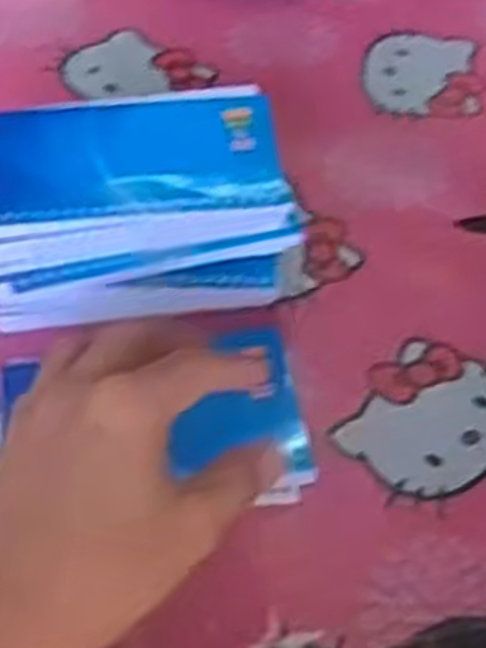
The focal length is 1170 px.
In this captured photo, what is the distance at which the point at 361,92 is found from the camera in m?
0.68

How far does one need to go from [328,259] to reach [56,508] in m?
0.27

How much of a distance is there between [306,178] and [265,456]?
0.23m

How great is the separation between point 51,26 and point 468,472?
0.40 meters

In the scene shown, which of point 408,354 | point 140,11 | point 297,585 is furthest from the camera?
point 140,11

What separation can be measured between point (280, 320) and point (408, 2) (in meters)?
0.28

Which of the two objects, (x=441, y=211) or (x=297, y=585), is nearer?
(x=297, y=585)

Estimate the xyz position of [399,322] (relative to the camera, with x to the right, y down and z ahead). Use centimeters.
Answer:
(7.6, -0.1, 57.3)

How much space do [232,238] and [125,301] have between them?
0.06m

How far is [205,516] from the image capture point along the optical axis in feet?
1.33

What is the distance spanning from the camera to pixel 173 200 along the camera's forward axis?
1.692ft

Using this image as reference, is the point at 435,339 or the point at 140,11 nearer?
the point at 435,339

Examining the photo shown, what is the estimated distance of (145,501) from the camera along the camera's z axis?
386 millimetres

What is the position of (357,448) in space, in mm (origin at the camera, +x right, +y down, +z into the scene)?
(51, 55, 524)

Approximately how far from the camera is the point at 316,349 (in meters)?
0.56

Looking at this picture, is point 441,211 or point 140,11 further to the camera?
point 140,11

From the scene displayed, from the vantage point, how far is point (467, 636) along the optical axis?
470 millimetres

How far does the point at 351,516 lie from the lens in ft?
1.65

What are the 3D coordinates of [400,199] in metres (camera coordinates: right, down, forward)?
(0.085, -0.067, 0.628)

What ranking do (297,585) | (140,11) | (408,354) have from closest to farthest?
(297,585)
(408,354)
(140,11)

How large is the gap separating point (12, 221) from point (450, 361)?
21.3 cm

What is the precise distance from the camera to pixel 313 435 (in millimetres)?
528

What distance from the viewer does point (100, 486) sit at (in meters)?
0.38
